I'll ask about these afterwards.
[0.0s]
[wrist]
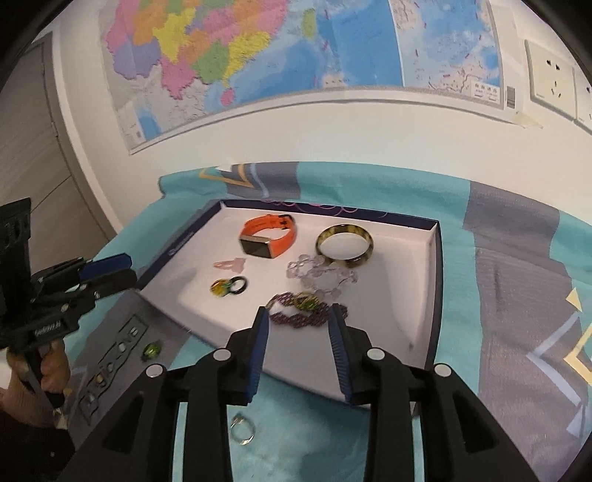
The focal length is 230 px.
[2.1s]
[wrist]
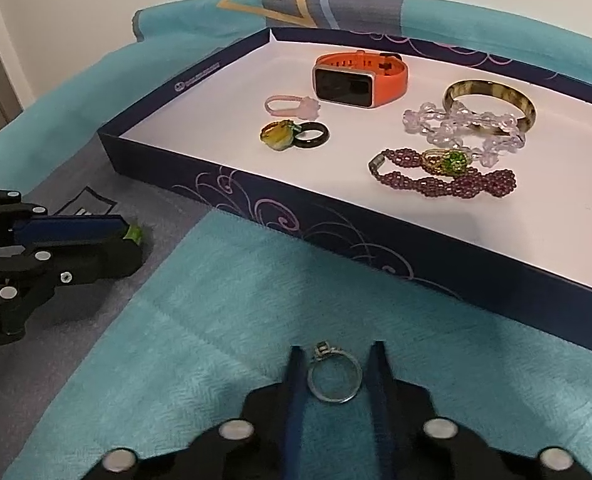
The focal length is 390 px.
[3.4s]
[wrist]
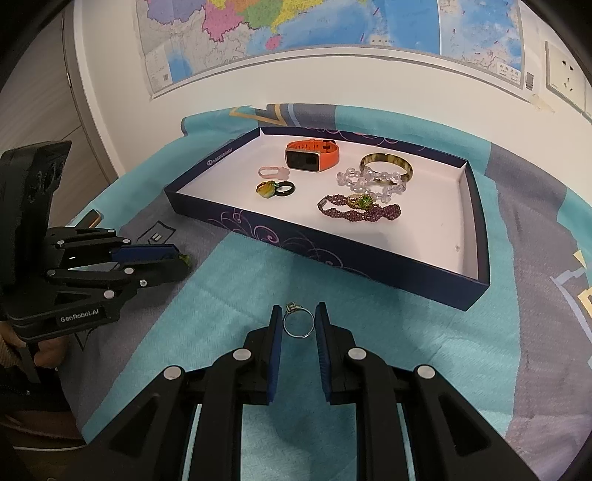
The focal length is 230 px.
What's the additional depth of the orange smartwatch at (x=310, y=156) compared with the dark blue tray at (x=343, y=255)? 89 mm
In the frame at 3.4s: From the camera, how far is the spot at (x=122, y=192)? 313 mm
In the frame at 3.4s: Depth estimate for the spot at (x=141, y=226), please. 225 mm
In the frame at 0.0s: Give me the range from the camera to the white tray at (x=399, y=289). 187 mm
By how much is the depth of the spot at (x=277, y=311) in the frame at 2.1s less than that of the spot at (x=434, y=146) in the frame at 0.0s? 83 mm
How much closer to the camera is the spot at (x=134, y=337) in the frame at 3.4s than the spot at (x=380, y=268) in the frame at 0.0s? 75 mm
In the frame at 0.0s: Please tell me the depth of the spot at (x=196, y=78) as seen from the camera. 291 mm
